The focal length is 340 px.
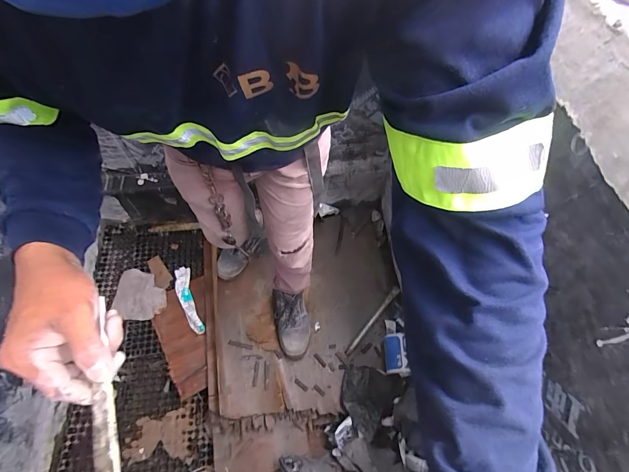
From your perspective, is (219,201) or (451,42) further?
(219,201)

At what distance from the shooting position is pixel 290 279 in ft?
3.384

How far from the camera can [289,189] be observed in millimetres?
687

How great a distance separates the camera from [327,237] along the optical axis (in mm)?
1423

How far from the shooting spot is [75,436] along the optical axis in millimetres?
1115

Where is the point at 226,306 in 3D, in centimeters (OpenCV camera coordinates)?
(-32.9, 26.3, 126.0)

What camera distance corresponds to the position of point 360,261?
138.3 cm

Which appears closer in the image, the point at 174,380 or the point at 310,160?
the point at 310,160

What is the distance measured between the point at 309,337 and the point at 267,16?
3.723 feet

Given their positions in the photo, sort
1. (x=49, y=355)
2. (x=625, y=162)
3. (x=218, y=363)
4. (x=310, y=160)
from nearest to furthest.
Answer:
(x=49, y=355), (x=625, y=162), (x=310, y=160), (x=218, y=363)

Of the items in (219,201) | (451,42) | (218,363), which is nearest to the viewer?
(451,42)

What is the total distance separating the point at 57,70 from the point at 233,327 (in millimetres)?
1078

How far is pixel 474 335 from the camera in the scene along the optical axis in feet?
0.773

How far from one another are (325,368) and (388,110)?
42.82 inches

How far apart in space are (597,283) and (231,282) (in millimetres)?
1134

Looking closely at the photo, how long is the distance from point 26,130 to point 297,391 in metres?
1.033

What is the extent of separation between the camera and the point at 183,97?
287 mm

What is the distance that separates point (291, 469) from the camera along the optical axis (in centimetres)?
97.1

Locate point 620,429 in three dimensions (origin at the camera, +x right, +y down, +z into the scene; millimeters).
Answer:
(394, 249, 433)

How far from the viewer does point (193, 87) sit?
274 millimetres

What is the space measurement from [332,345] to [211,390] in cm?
42.9

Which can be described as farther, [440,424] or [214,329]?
[214,329]

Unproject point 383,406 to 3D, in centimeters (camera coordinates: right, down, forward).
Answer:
(22.6, 55.5, 109.5)
